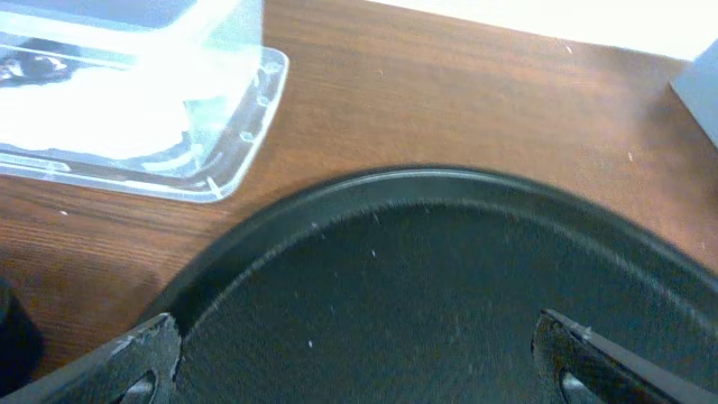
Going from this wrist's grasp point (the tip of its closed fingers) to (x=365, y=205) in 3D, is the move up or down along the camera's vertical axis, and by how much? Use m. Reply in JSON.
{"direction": "up", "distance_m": 0.031}

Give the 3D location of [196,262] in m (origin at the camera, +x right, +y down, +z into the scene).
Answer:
(-0.083, 0.030, 0.186)

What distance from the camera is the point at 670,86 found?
438 mm

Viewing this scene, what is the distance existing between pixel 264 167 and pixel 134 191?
0.083 metres

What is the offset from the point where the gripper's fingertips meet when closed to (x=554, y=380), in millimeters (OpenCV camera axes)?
(47, 9, -9)

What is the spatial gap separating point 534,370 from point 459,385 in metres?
0.043

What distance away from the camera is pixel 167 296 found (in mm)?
171

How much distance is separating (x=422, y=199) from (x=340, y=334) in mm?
110

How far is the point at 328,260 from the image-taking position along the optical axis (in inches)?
8.48

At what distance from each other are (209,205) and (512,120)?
0.912 feet

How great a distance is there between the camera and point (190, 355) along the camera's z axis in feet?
0.563

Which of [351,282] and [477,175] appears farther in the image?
[477,175]

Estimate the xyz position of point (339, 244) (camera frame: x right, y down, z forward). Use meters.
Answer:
(-0.013, 0.025, 0.224)

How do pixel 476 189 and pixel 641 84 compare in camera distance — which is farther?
pixel 641 84

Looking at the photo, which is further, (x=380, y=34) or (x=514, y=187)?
(x=380, y=34)

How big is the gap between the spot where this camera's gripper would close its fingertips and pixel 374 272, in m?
0.120

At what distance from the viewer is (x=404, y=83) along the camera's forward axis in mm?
363

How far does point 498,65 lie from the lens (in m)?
0.416

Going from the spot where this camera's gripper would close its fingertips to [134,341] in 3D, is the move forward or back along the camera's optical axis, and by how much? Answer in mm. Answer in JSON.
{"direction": "back", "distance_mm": 19}

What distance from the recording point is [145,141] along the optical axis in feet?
0.807

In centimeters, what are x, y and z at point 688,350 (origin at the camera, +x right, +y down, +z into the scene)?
(18.9, 8.5, 20.8)

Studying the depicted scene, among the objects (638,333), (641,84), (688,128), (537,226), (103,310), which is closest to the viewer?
(103,310)

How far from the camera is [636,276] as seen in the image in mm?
237

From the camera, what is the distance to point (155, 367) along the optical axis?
0.084 metres

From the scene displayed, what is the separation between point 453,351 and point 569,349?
12.0 centimetres

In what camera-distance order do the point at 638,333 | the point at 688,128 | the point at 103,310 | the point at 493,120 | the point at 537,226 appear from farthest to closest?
the point at 688,128 > the point at 493,120 > the point at 537,226 > the point at 638,333 > the point at 103,310

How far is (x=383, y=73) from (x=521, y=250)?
22.5 cm
